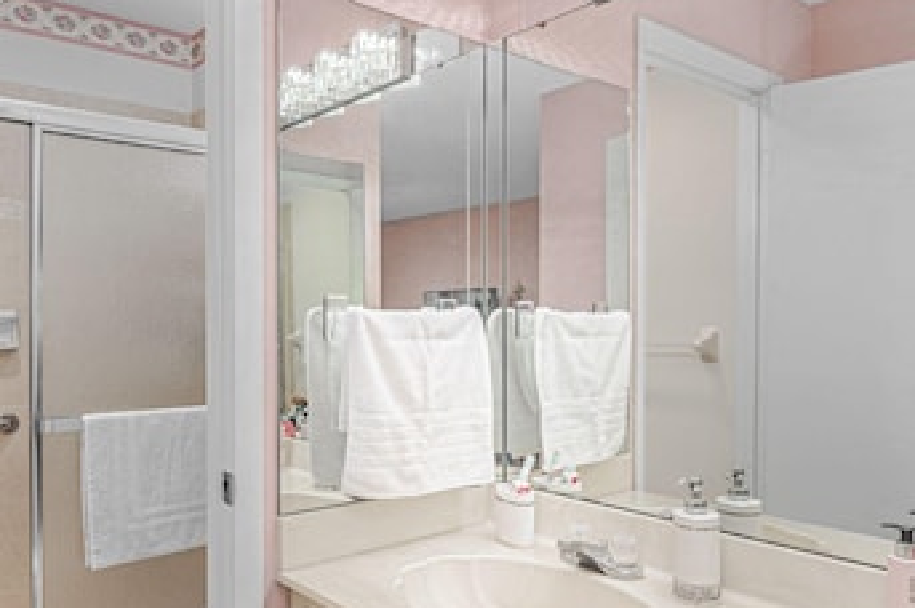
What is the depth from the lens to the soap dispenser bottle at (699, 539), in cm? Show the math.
Edge pixels: (697, 476), (696, 602)
Actual size across the line of sight ≈ 20.0 cm
Size in pixels = √((697 − 696)² + (602 − 476)²) = 126 px
Focal length ≈ 740 px
Distance = focal length × actual size ÷ size in pixels = 740 × 20.0 ÷ 126 = 117.5 cm
